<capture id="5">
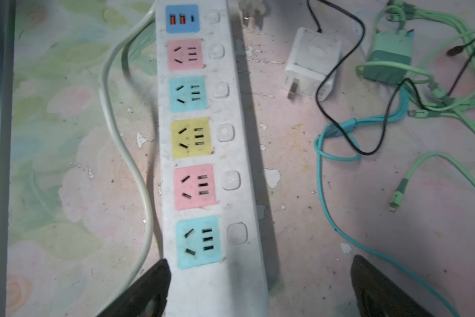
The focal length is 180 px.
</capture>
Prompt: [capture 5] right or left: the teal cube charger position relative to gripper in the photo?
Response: Right.

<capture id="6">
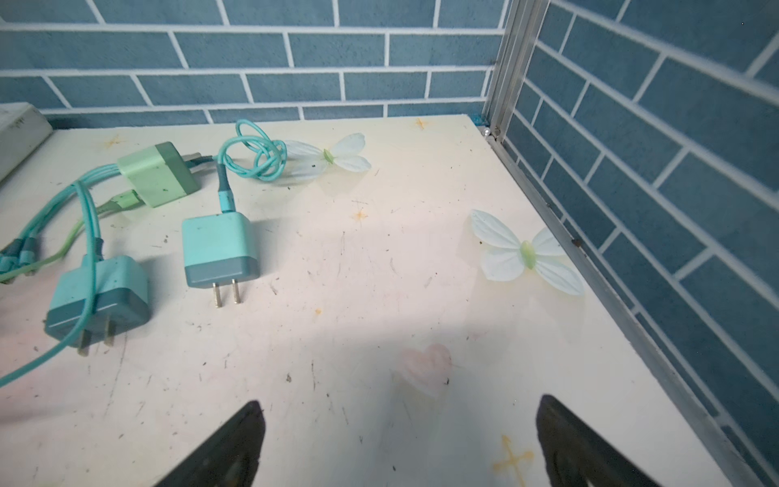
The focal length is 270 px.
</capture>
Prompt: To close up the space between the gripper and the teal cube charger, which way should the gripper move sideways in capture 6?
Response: Left.

